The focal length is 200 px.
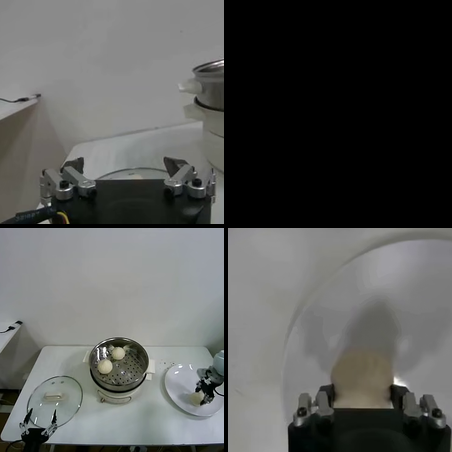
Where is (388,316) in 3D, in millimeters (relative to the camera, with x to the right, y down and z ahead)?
(58, -29, 241)

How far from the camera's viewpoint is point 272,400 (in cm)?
25.9

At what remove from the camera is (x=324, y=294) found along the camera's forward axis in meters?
0.236

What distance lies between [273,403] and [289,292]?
5.50 inches

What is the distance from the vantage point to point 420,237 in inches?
9.30

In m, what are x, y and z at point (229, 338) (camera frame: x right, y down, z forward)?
(-0.137, -0.002, 0.261)

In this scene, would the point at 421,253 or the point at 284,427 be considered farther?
the point at 284,427

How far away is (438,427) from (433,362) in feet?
0.372

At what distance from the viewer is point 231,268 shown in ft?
0.848

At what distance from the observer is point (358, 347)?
0.806 ft

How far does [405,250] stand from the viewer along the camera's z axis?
0.224 metres

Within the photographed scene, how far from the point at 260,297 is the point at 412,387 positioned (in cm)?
21.8

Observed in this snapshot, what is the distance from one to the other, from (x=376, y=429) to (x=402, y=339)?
0.129 m

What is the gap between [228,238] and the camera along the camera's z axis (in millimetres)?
258

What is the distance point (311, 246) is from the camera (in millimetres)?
249

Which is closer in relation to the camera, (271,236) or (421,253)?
(421,253)

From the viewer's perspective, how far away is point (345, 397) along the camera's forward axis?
215 mm

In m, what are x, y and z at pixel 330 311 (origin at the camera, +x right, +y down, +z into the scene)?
(-0.011, -0.033, 0.240)

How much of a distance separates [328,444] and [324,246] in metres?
0.215

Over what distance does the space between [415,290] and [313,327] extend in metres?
0.128
